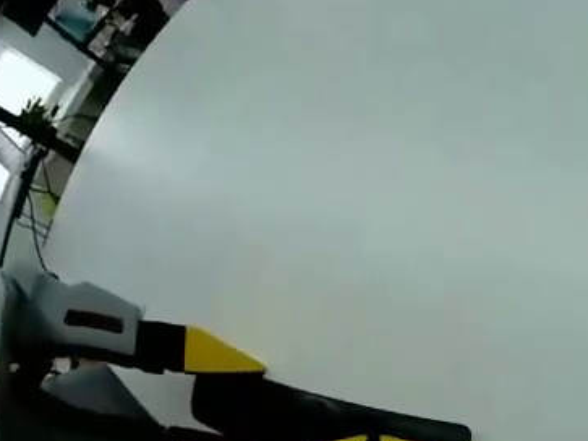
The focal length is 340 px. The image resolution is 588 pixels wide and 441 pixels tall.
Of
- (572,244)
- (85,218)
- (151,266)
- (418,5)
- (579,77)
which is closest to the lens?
(572,244)

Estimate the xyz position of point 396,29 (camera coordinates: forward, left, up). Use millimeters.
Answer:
(224, -68, 148)

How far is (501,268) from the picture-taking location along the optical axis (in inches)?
4.85

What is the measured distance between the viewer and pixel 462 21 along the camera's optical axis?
0.193m

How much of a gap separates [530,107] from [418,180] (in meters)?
0.075

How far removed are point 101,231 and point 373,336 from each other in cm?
37.4

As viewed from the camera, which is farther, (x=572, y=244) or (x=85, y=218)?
(x=85, y=218)

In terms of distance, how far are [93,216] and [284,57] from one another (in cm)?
33.5

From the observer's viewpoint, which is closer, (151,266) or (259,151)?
(259,151)

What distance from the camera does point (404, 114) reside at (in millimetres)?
185

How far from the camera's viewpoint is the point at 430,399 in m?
0.118

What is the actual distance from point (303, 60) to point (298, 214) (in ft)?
0.485

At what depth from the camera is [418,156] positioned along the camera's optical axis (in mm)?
168

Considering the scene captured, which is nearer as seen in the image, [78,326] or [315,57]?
[78,326]

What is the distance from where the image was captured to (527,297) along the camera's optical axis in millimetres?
112

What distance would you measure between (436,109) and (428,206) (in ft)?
0.205

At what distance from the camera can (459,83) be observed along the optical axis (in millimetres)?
173

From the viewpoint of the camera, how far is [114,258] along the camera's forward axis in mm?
332

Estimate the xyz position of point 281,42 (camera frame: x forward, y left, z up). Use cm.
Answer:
(30.6, 2.1, 17.4)

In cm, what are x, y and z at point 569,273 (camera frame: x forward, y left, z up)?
(10.5, -11.0, -1.8)

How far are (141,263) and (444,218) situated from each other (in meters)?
0.254

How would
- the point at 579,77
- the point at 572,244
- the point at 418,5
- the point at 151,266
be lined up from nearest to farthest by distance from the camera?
the point at 572,244 < the point at 579,77 < the point at 418,5 < the point at 151,266

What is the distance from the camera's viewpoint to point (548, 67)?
14.4 centimetres
